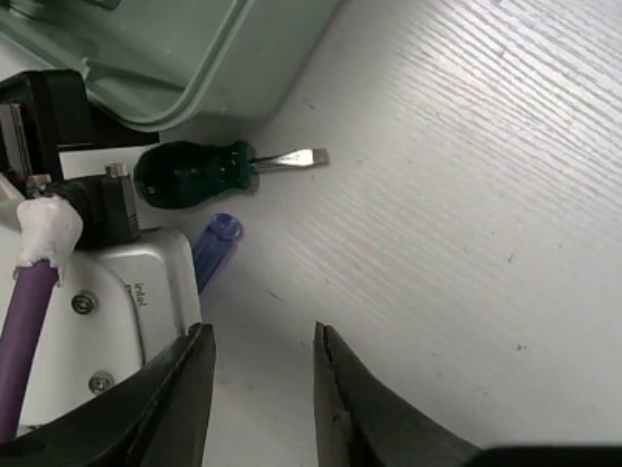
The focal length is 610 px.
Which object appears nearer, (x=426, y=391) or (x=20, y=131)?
(x=20, y=131)

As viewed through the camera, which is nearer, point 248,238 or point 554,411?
point 554,411

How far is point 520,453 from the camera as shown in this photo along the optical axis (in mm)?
34

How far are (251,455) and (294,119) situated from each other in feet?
0.59

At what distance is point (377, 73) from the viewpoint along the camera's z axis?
0.29 m

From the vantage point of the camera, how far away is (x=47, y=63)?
23.0cm

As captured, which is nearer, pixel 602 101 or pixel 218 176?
pixel 602 101

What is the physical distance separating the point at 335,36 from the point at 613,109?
0.423 ft

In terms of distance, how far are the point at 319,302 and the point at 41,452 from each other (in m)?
0.24

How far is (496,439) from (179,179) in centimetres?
19.7

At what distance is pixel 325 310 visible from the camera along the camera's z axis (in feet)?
1.01

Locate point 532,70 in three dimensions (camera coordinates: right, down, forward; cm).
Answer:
(9.7, -7.1, 27.5)

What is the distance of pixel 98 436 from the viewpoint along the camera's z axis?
78 mm

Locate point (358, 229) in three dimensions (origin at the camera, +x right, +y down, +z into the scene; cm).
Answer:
(2.3, -0.2, 30.1)

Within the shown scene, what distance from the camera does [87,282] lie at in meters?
0.17

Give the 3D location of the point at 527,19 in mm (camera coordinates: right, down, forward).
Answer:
(95, -93, 275)

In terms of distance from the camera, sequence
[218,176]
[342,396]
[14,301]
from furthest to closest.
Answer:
[218,176]
[14,301]
[342,396]

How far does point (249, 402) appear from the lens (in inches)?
12.66

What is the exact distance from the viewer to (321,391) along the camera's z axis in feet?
0.41

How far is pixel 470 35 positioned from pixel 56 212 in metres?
0.21

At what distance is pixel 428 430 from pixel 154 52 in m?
0.29

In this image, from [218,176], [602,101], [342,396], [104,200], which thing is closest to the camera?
[342,396]

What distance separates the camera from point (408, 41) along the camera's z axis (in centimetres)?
29.0
